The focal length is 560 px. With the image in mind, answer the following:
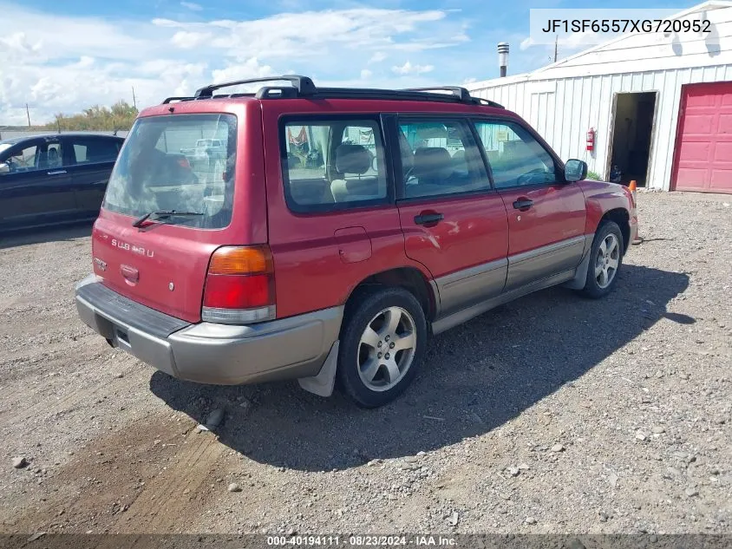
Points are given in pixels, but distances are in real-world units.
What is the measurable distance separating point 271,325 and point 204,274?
43 centimetres

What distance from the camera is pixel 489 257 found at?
4.07 meters

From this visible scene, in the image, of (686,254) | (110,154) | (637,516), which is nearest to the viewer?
(637,516)

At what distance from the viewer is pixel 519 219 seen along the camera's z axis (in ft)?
14.0

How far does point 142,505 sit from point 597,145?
1362 centimetres

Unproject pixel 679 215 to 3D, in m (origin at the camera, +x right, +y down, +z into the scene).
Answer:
(5.50, -1.04, 9.74)

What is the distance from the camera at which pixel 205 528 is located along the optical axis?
8.52 ft

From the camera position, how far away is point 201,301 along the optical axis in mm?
2864

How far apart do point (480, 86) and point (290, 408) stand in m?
14.7

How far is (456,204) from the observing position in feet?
12.5

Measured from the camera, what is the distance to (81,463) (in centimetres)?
309

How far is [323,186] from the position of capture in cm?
314

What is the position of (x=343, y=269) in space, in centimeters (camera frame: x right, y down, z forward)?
(-13, -3, 311)

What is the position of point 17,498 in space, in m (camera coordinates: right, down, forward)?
(-1.77, 1.13, 2.82)

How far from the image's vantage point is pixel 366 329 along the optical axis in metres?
3.37

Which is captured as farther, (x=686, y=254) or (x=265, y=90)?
(x=686, y=254)

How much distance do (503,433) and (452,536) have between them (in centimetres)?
91

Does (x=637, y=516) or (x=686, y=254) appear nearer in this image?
(x=637, y=516)

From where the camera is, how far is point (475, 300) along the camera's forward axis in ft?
13.5

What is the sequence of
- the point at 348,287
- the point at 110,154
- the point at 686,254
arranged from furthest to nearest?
the point at 110,154 → the point at 686,254 → the point at 348,287

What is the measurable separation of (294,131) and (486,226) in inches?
63.9

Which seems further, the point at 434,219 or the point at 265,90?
the point at 434,219

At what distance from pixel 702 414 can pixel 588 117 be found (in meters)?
11.9
